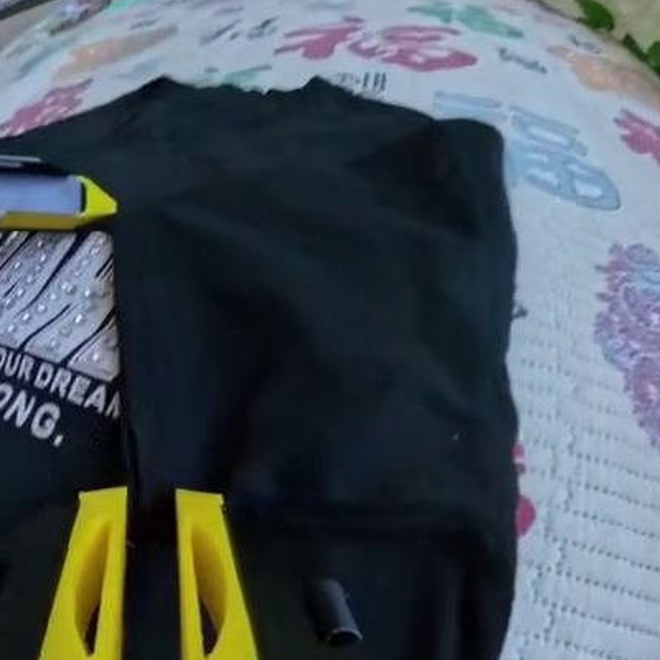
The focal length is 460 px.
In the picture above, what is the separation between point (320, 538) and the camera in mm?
153

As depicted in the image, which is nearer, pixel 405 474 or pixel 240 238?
pixel 405 474

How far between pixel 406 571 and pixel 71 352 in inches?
6.87

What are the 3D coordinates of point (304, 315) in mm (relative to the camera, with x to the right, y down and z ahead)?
(-11, -6, 204)

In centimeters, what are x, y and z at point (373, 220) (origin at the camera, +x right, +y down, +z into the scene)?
(2.4, -5.6, 25.1)

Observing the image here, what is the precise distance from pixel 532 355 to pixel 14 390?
245mm

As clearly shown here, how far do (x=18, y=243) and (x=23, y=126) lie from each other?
0.918 ft

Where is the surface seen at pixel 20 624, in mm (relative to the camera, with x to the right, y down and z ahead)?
(-51, 47, 54)

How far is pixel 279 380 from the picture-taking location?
0.607ft

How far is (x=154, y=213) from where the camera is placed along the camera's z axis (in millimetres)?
265

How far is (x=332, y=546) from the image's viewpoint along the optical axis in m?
0.15

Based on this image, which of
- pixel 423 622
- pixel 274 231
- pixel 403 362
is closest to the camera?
pixel 423 622

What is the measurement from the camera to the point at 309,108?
351mm

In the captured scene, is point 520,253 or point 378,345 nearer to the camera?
point 378,345

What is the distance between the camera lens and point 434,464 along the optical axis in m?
0.17

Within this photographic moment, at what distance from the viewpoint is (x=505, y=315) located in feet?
0.73

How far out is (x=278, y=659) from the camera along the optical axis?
0.208 ft

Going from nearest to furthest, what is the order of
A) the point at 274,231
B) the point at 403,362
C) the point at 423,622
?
the point at 423,622 → the point at 403,362 → the point at 274,231

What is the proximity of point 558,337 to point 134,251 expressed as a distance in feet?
0.70

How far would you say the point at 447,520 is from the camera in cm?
15.3

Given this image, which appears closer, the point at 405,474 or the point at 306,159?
the point at 405,474

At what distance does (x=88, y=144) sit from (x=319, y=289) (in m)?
0.28

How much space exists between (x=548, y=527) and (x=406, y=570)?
6.1 cm
